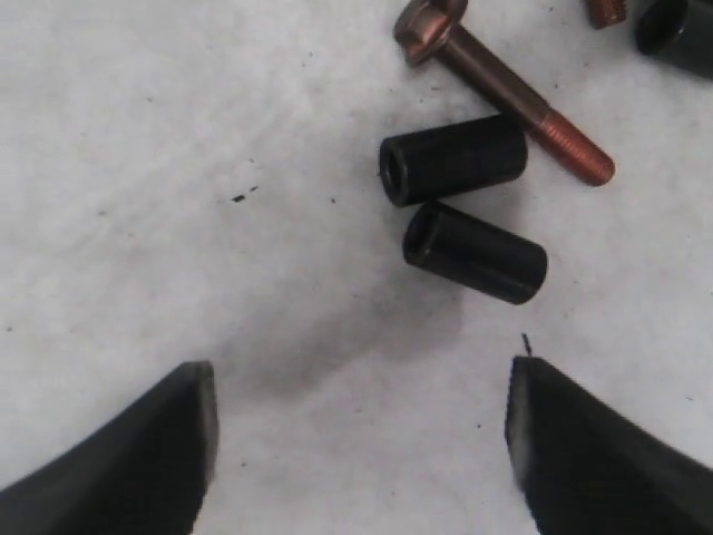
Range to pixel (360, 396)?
Around 144 mm
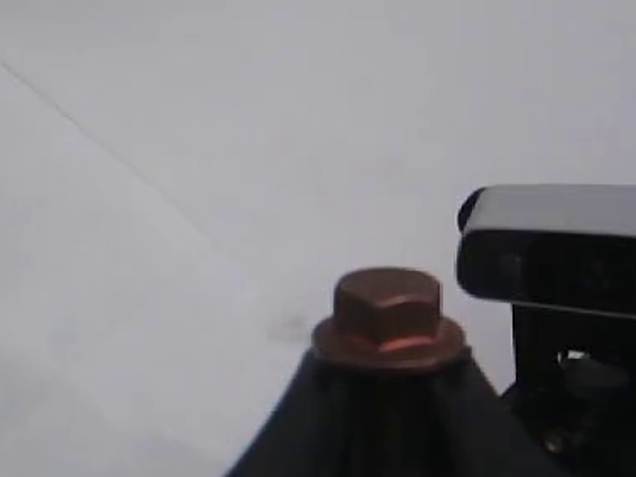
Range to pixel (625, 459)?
Around 194 mm
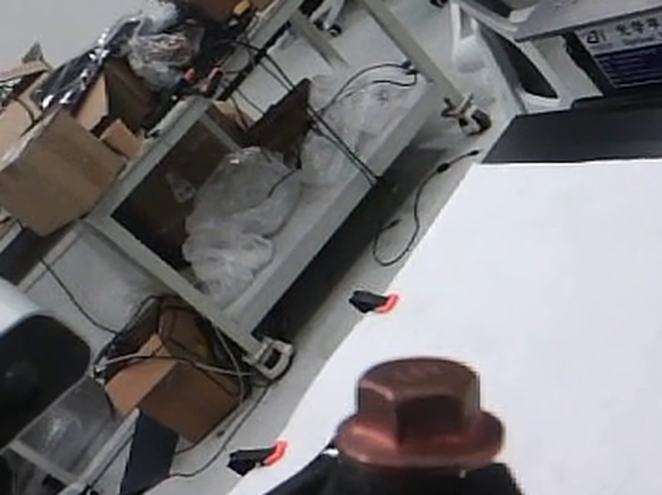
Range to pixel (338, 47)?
Around 3361 mm
